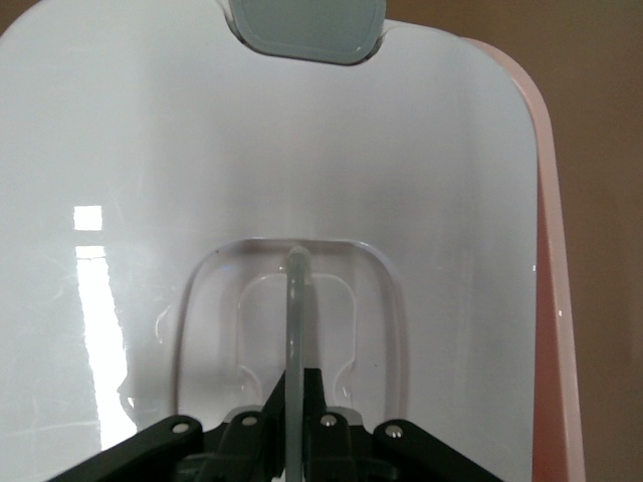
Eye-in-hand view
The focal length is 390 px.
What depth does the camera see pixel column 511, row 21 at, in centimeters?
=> roughly 40 centimeters
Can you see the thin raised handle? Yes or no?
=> yes
